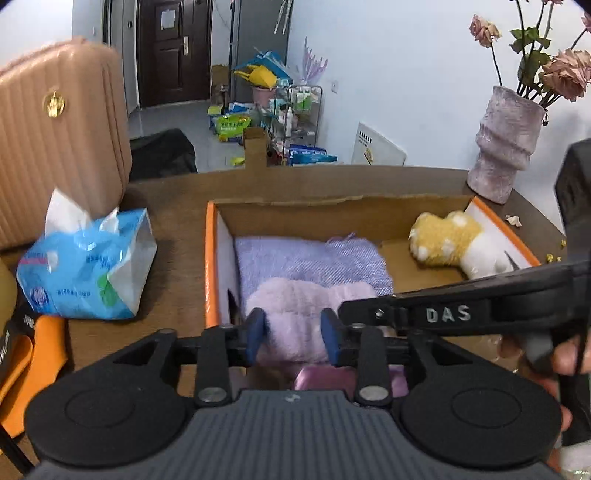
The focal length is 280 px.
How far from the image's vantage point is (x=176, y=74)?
3368 millimetres

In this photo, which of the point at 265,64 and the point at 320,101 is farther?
the point at 265,64

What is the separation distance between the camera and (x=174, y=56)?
3.156 meters

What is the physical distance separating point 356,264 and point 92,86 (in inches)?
12.89

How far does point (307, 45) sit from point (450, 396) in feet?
7.792

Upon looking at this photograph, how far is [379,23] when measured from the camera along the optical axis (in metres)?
0.959

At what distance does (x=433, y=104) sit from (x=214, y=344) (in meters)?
1.076

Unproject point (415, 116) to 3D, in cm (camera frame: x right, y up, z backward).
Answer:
(48.4, 52.5, -94.2)

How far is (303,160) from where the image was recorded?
1649 millimetres

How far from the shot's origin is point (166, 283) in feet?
0.816

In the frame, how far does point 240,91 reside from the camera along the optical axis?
2.423 meters

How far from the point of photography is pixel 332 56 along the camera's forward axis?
146.3cm

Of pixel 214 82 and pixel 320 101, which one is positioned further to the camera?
pixel 214 82

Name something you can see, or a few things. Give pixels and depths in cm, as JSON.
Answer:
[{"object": "pink fluffy towel", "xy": [295, 317], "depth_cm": 14.8}, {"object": "cardboard box", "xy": [212, 258], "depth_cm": 18.2}]

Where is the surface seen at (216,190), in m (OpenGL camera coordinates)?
(-0.113, 0.081, -0.381)

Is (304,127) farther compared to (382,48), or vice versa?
(304,127)

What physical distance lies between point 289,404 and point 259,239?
0.205 metres

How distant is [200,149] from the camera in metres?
2.309
